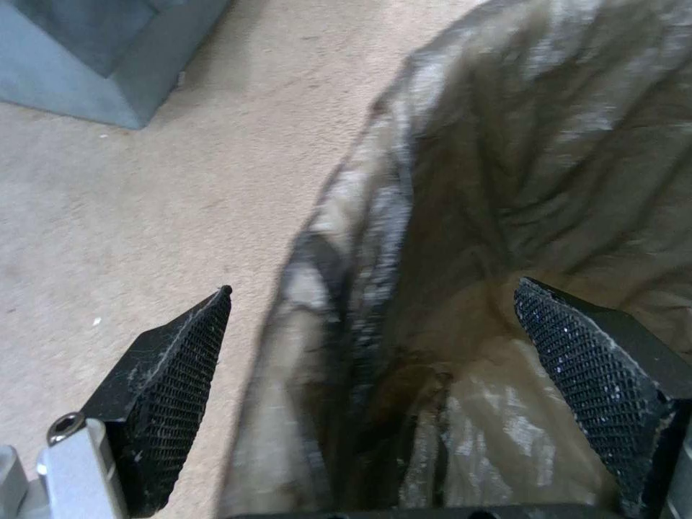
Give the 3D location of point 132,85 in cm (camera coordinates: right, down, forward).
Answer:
(-27.0, -16.9, 44.1)

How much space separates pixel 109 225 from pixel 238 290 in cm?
17.2

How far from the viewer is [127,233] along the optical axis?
0.398m

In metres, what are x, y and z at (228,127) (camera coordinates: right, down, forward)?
(-0.153, -0.134, 0.460)

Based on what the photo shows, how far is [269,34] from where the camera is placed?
540mm

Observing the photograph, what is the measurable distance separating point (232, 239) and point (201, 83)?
215 millimetres

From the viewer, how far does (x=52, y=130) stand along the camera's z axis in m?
0.472

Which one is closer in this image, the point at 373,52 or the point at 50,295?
the point at 50,295

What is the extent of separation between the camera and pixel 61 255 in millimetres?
388

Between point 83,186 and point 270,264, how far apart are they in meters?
0.254

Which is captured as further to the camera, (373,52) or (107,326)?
(373,52)

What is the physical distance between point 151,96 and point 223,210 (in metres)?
0.183

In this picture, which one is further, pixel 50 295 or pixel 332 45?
pixel 332 45

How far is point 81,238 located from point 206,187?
0.144 meters

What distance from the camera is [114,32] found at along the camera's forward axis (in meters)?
0.390

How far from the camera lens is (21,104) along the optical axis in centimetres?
51.4

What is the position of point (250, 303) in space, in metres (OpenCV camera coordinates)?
(-0.098, 0.030, 0.364)

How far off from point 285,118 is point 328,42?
13.1 cm

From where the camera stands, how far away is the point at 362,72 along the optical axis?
0.497 meters

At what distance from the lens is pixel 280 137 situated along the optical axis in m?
0.454

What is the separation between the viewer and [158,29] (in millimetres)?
460
